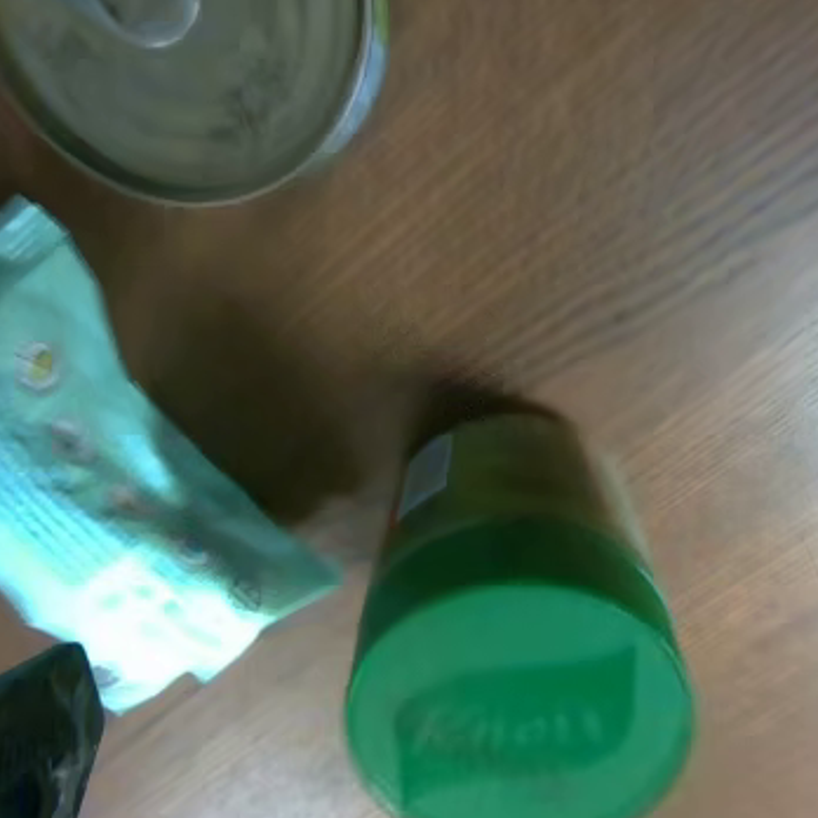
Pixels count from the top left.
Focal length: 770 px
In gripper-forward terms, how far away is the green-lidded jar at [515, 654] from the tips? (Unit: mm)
33 mm.
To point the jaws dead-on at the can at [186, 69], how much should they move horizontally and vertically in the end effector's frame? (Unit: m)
0.061 m left, 0.069 m up.
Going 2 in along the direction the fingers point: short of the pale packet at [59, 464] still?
Yes.
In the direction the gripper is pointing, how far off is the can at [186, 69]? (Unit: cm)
9.1 cm.
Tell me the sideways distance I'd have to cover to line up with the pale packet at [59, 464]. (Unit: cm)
9.9 cm left.
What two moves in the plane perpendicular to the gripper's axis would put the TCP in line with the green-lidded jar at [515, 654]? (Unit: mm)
3 mm right, 26 mm down.
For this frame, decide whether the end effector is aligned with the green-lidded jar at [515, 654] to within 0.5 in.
No.
